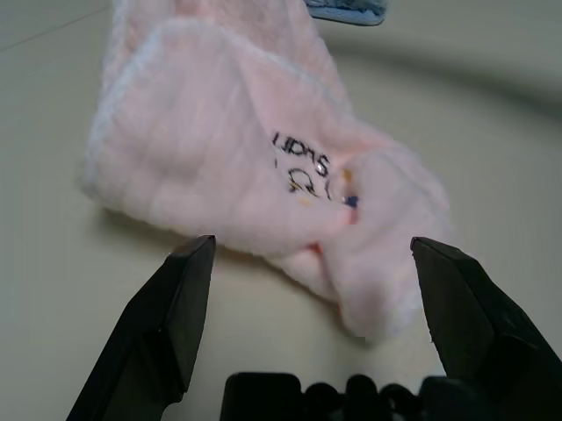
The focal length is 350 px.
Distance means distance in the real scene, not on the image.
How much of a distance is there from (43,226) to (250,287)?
0.13 meters

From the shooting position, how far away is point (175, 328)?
80mm

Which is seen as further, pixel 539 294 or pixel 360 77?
pixel 360 77

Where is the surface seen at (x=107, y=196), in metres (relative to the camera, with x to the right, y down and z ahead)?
(-0.082, -0.009, 0.164)

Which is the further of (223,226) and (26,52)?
(26,52)

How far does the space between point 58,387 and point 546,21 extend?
0.64 m

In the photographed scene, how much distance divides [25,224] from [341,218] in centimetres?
19.1

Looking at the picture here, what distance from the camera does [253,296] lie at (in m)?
0.19

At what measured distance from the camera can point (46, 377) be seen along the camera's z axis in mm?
161

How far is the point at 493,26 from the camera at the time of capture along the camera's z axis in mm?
449

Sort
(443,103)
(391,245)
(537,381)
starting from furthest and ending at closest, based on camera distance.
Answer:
(443,103) > (391,245) > (537,381)

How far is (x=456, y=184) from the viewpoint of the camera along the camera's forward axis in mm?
258

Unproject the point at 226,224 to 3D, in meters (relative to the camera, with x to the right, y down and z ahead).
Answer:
(-0.027, 0.005, 0.172)

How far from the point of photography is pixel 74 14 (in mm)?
402

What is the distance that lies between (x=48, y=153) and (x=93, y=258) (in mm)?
107

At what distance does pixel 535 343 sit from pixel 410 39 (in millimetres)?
428

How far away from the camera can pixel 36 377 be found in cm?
16.1

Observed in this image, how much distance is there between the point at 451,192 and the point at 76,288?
0.25 meters

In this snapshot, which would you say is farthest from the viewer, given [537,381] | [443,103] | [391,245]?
[443,103]

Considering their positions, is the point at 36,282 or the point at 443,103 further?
the point at 443,103

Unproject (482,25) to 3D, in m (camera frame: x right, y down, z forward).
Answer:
(0.261, -0.247, 0.450)

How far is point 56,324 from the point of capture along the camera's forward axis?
0.18 m

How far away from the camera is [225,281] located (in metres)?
0.20
